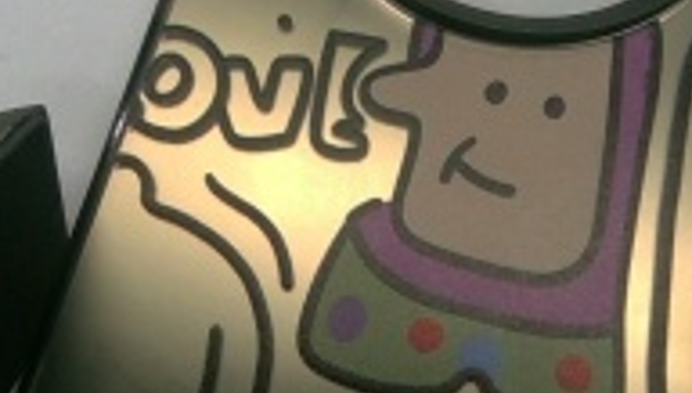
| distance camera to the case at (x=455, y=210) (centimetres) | 8.8 |
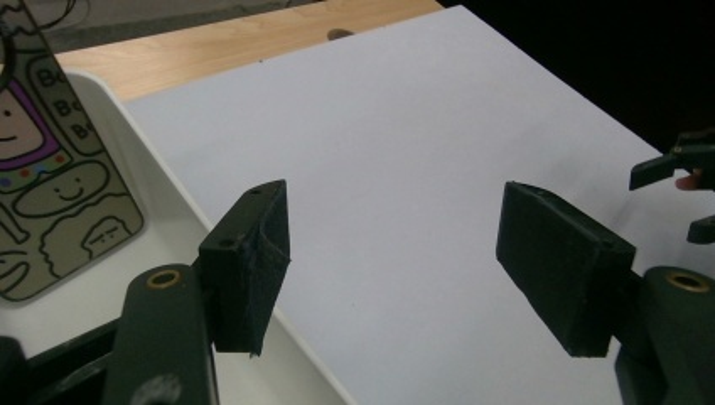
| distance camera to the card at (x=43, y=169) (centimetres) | 18.7 |
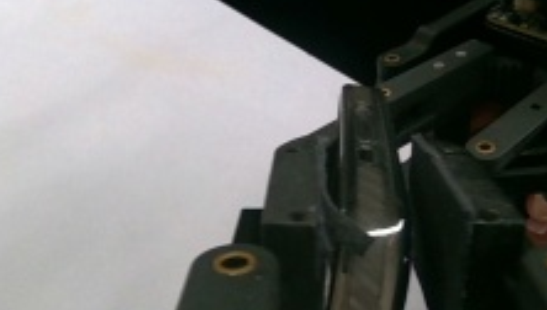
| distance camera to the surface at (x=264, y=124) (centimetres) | 40.3 |
